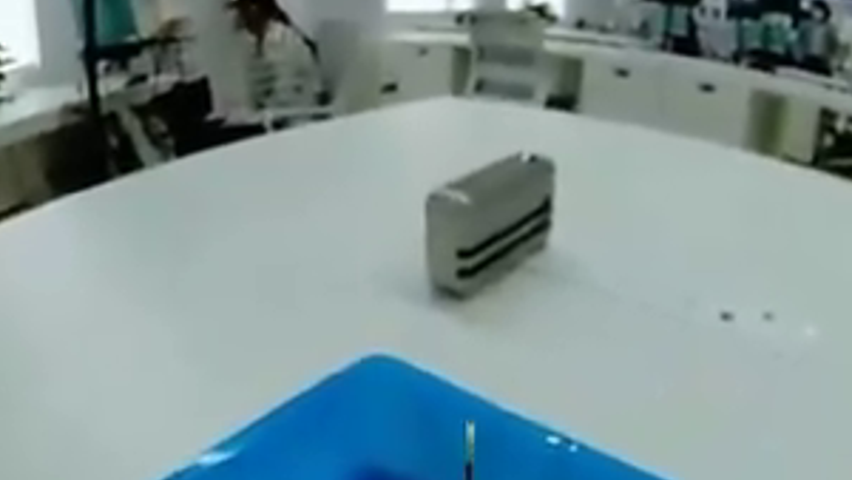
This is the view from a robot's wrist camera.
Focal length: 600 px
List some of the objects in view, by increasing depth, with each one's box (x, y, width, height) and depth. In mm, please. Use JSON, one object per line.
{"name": "silver metal box", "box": [426, 153, 128, 145], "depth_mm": 360}
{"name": "white office chair", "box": [463, 14, 91, 94], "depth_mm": 2689}

